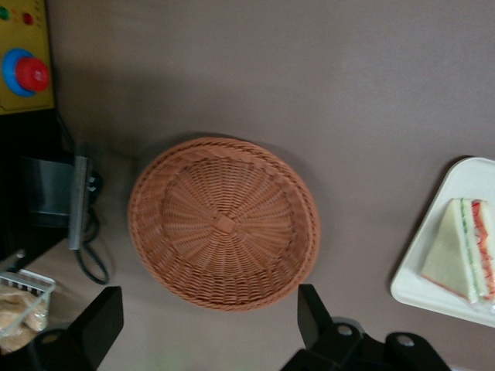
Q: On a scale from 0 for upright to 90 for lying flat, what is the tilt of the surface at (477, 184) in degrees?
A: 88 deg
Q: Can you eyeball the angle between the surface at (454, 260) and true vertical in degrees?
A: 6 deg
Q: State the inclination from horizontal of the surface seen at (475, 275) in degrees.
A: 45 deg
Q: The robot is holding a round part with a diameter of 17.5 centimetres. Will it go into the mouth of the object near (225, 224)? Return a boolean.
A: true
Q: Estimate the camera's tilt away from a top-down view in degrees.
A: 21 deg
